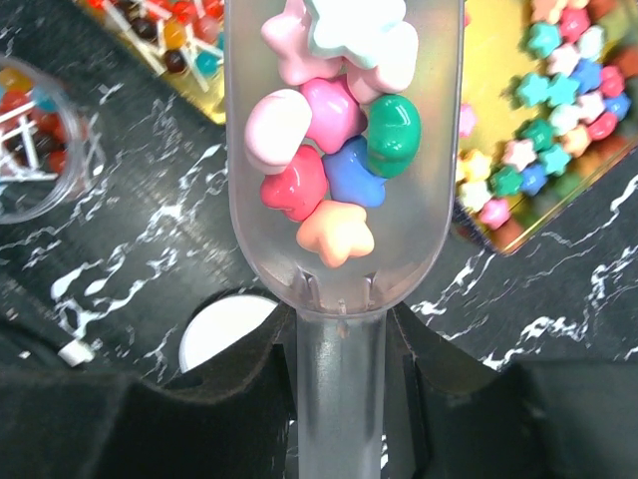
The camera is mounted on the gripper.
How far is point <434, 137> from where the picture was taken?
4.2 in
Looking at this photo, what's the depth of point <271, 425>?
3.0 in
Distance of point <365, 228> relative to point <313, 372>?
1.6 in
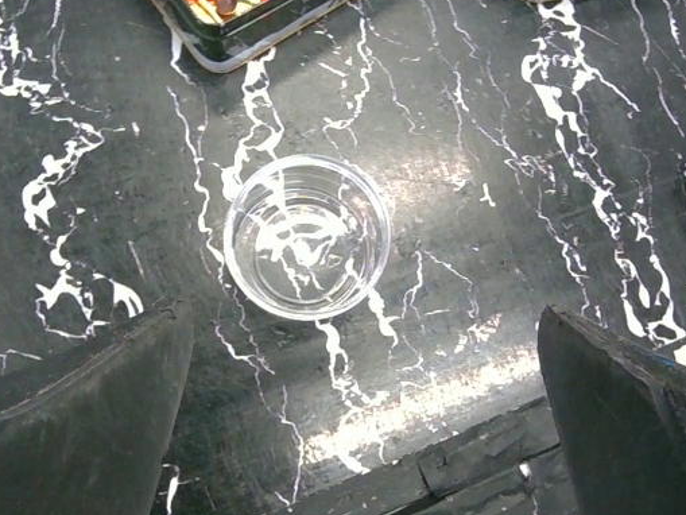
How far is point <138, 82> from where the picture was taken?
13.7 in
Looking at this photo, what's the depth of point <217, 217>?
13.6 in
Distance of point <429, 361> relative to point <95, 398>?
10.7 in
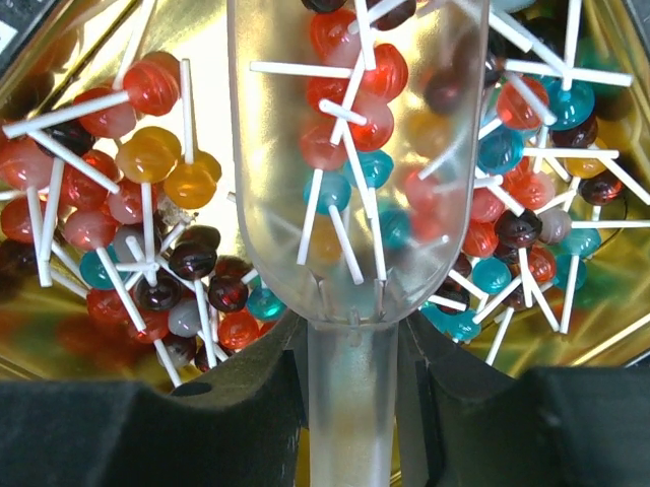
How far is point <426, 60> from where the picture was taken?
4.4 in
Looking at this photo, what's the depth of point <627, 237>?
6.0 in
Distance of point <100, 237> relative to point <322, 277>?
2.9 in
